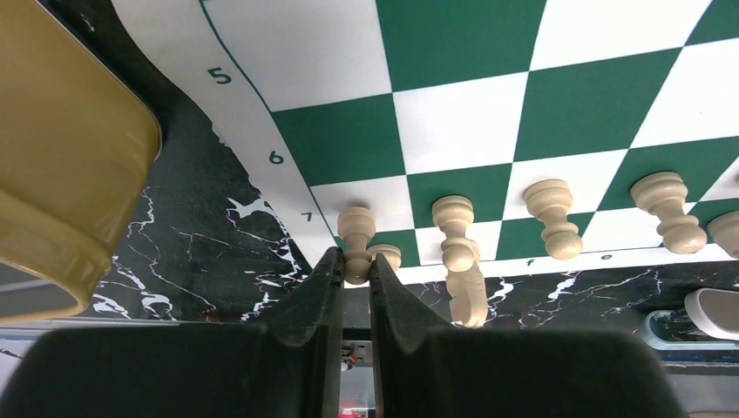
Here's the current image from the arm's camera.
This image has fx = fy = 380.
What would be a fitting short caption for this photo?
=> Gripper reaching over a chessboard
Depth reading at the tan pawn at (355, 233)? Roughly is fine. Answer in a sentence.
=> Measured from the camera, the tan pawn at (355, 233) is 146 millimetres away.
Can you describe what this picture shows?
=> A dark gripper is positioned at a light wooden pawn on a green and white chessboard, with more light pieces nearby, a glossy tan object to the left and a black marble-patterned surface beneath.
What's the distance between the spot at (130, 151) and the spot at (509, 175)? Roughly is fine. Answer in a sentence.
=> Going straight from the spot at (130, 151) to the spot at (509, 175) covers 122 millimetres.
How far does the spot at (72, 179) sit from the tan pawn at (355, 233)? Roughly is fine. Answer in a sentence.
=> In the real scene, the tan pawn at (355, 233) and the spot at (72, 179) are separated by 89 millimetres, point to point.
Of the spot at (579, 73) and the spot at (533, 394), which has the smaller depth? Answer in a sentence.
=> Comparing how far the spot at (579, 73) and the spot at (533, 394) are from the camera, the nearer is the spot at (533, 394).
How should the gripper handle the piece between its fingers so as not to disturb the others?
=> Grip it gently and lift straight up
